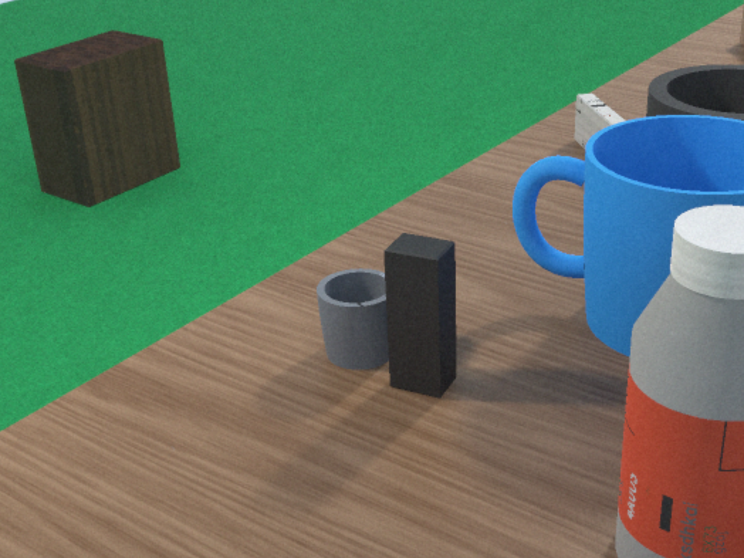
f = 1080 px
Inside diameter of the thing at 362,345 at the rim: 3 cm
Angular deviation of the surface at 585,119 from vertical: 0°
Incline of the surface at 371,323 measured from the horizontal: 87°
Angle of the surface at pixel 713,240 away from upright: 90°
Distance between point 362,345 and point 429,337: 4 cm
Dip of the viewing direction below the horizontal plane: 28°
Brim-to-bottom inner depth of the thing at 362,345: 2 cm
